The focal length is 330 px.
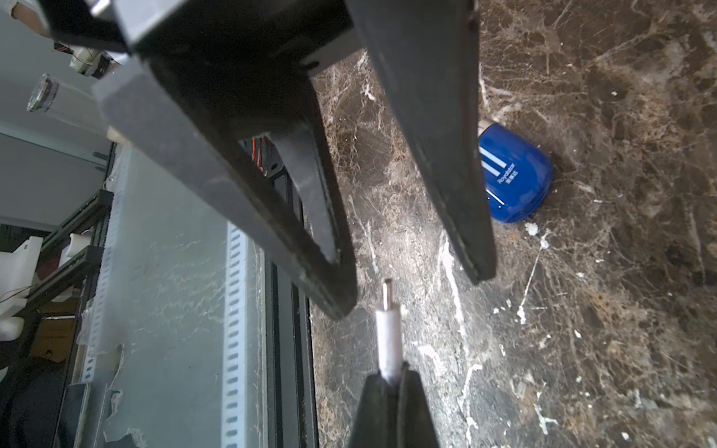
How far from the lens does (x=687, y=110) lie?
0.596ft

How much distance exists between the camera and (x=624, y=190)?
19.4cm

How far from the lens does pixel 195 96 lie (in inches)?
3.15

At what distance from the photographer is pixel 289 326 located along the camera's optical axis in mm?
347

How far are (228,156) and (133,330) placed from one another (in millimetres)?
568

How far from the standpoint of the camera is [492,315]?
22.9 centimetres

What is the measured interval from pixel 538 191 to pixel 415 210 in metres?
0.105

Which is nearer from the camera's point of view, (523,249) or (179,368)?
(523,249)

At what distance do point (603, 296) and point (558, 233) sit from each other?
4.5 centimetres

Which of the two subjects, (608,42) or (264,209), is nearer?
(264,209)

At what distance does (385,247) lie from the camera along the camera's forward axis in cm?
29.8

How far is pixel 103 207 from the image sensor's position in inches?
28.86

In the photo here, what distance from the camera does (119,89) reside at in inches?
2.97

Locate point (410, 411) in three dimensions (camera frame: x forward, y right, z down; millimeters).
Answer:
(78, 13, 40)

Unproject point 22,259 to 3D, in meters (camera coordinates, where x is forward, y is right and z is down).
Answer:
(0.863, -0.778, 0.074)

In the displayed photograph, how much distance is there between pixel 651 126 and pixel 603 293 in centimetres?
10.6

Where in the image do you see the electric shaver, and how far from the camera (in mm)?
(518,179), 209 mm

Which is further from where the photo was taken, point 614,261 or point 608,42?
point 608,42
